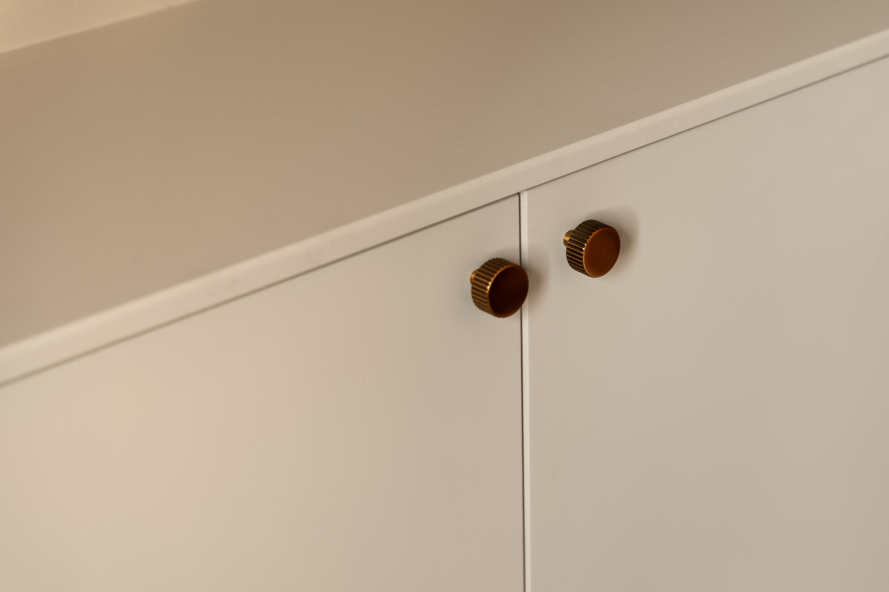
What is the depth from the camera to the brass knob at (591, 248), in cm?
130.8
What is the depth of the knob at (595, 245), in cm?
130.8
